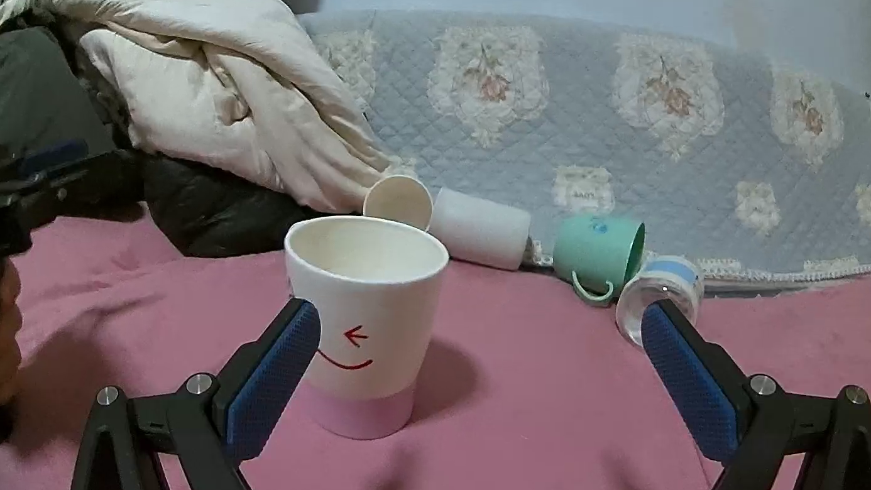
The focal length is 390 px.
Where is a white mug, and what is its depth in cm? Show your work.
Position in the image: (399, 198)
Endpoints: (368, 191), (432, 207)
Apparent span = √((432 − 368)² + (207 − 191)²) = 66 px
Real span ≈ 7.7 cm
Depth = focal length × real span ÷ apparent span = 390 × 7.7 ÷ 66 = 45.5 cm
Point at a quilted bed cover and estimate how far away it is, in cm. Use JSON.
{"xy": [752, 169], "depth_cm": 50.5}
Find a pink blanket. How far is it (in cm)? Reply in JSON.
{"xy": [546, 456], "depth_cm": 18.1}
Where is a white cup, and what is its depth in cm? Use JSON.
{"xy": [357, 254], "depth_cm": 20.2}
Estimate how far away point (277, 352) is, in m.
0.077
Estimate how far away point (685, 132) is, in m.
0.531
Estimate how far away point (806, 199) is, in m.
0.477
